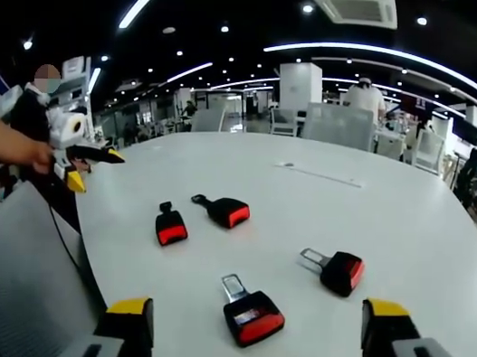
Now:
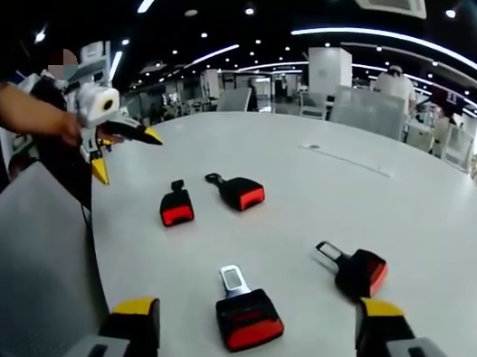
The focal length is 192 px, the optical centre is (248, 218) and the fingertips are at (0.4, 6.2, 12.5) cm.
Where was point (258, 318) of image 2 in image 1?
[262, 315]
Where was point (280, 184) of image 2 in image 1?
[261, 202]
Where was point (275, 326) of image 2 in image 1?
[277, 320]
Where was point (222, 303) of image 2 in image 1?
[229, 306]
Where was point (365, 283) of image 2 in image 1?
[346, 278]
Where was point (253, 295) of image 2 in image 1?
[255, 297]
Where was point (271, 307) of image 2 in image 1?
[271, 305]
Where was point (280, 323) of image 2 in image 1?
[281, 316]
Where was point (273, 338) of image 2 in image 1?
[277, 330]
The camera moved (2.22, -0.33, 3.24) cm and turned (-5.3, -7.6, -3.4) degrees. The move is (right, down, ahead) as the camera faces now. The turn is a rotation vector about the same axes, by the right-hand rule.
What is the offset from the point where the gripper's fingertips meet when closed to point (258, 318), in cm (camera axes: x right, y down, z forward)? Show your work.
Same point in image 1: (262, 315)
Lens distortion: noticeable, but triangulation still works here
Corrected for the turn = (262, 315) rotated by (5.3, 7.6, 3.4) degrees = (282, 296)
Disparity in x = 282 − 258 = 24 px
Pixels from centre = 282 − 248 = 34 px
Depth = (focal length × move right − pixels from centre × move ahead) ÷ disparity = (192 × 2.22 − 34 × 3.24) ÷ 24 = (426.24 − 110.16) ÷ 24 = 316.08 ÷ 24 = 13.2 cm
Right of the camera ≈ 0.7 cm
Down from the camera ≈ 7.6 cm
Offset = (right, down, depth) − fingertips = (0.7, 7.6, 13.2) − (0.4, 6.2, 12.5) = (0.3, 1.4, 0.7) cm
If I closed now, would that point be between the fingertips? maybe
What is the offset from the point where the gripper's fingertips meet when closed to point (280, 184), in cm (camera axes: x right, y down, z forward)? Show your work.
Same point in image 1: (261, 202)
Lens distortion: small
Corrected for the turn = (261, 202) rotated by (5.3, 7.6, 3.4) degrees = (289, 185)
Disparity in x = 289 − 280 = 9 px, too small to triangulate
Depth by eye ≈ 35.2 cm
Right of the camera ≈ 5.9 cm
Down from the camera ≈ -6.4 cm
Offset = (right, down, depth) − fingertips = (5.9, -6.4, 35.2) − (0.4, 6.2, 12.5) = (5.5, -12.6, 22.7) cm
If I closed now, would that point be between the fingertips? no
